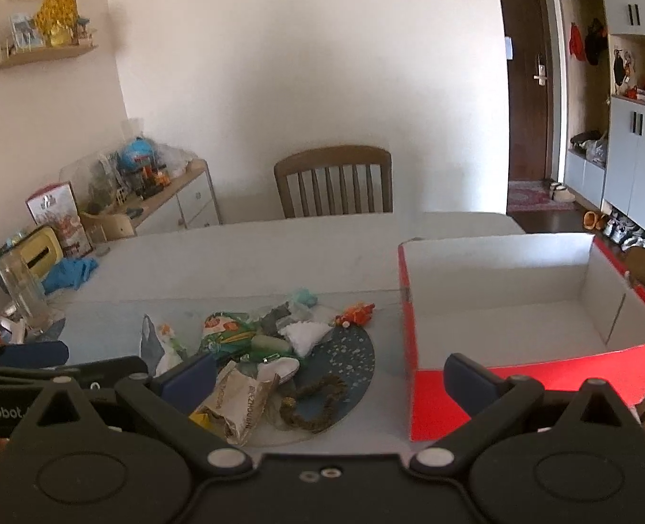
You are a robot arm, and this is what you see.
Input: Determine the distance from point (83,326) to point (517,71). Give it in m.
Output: 3.271 meters
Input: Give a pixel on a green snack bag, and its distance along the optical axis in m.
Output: (226,332), 0.436 meters
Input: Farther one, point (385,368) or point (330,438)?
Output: point (385,368)
